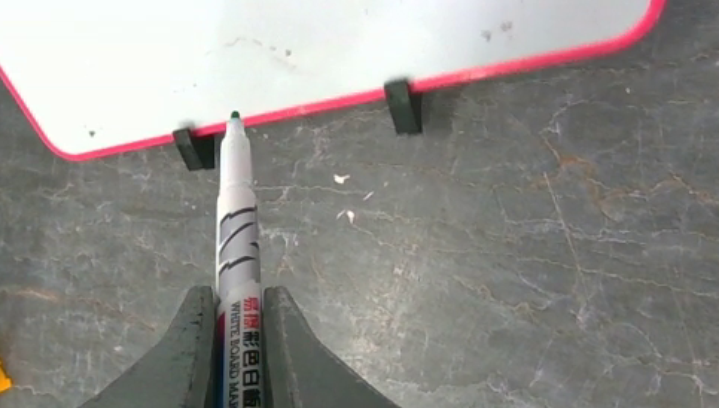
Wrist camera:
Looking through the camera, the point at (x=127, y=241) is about 48.6 cm away.
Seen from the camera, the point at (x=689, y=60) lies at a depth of 35.4 cm.
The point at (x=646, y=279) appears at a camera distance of 35.3 cm.
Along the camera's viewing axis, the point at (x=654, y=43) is 36.1 cm out.
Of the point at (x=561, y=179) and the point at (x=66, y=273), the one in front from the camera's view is the point at (x=561, y=179).
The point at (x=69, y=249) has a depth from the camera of 51.1 cm.
